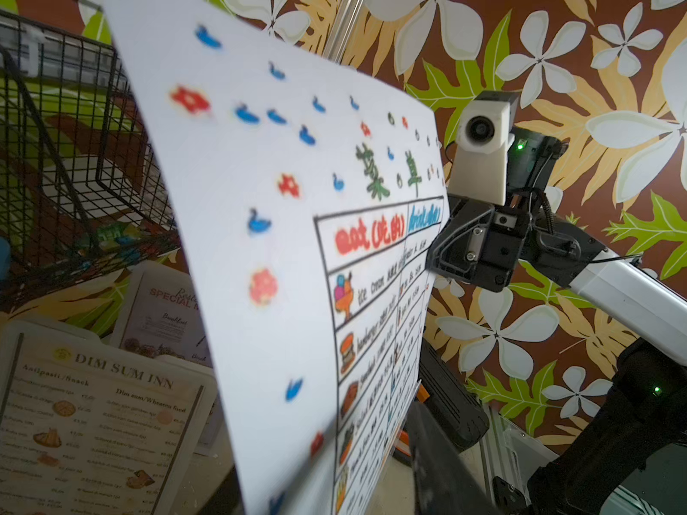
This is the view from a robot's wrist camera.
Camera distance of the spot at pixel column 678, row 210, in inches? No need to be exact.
21 inches
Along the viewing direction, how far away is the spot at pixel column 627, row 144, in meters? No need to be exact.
0.53 meters
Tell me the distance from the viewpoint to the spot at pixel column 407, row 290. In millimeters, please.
140 millimeters
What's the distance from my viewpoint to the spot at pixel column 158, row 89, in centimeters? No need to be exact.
4 centimeters
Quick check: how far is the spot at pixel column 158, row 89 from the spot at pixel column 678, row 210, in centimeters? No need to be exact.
84 centimeters
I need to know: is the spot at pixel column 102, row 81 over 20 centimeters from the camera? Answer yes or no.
yes
